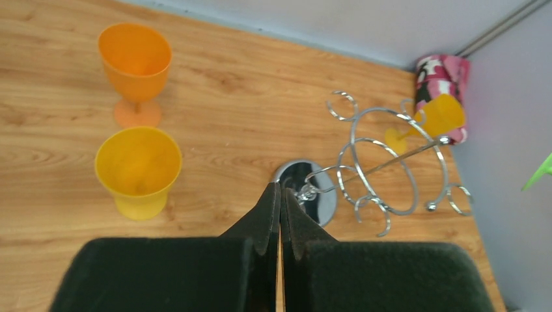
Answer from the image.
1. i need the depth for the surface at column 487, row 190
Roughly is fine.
0.80 m
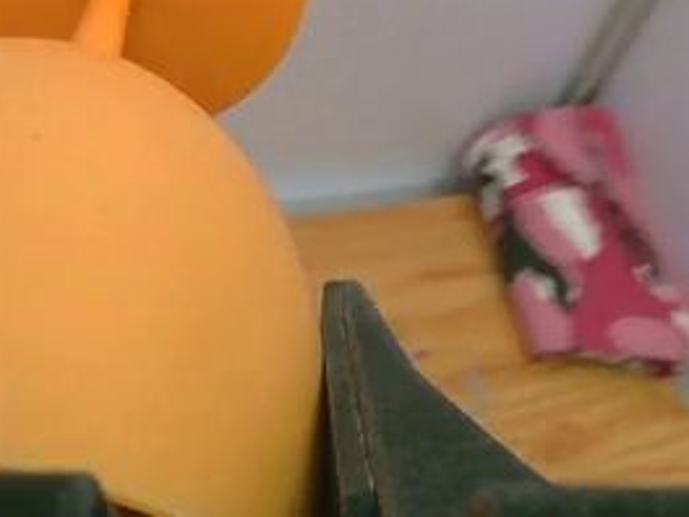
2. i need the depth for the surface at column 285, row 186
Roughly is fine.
1.01 m
